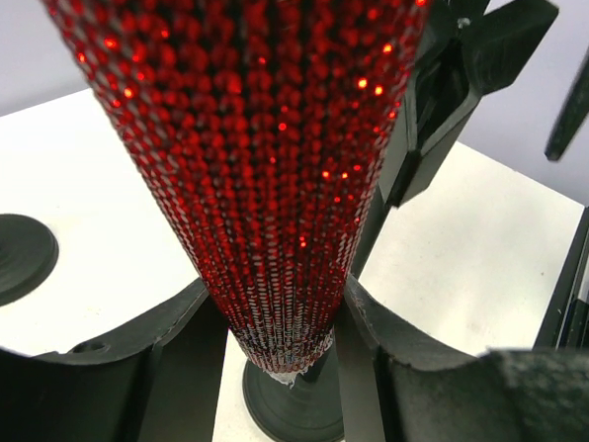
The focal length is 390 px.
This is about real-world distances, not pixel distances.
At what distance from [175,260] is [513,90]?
0.569 metres

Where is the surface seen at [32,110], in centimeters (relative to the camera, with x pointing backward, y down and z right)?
(-55.2, -15.8, -37.4)

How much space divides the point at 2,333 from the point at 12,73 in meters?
0.385

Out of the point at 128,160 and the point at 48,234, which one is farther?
the point at 128,160

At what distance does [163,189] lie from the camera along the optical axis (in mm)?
65

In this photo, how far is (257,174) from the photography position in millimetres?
58

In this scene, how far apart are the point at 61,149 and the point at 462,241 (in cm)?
53.1

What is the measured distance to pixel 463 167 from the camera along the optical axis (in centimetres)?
60.6

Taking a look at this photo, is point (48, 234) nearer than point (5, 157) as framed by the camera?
Yes

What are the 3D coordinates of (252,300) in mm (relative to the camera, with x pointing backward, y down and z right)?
(-91, 19, -10)

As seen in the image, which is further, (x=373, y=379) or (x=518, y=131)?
(x=518, y=131)

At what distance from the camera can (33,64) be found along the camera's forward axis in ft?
1.796

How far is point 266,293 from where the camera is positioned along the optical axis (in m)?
0.087

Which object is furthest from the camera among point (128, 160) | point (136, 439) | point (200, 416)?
point (128, 160)

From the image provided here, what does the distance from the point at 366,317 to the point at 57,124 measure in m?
0.585

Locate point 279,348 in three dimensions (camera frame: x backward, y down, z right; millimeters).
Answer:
(-120, 40, -5)

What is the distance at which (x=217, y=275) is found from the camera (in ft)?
0.276

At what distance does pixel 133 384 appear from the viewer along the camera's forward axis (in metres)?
0.061

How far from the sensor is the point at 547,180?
653mm

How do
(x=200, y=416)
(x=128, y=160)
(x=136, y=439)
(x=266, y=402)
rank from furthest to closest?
(x=128, y=160), (x=266, y=402), (x=200, y=416), (x=136, y=439)

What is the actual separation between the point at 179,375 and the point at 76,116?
583mm

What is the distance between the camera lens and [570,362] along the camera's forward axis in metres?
0.033

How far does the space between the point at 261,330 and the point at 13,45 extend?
2.002 ft
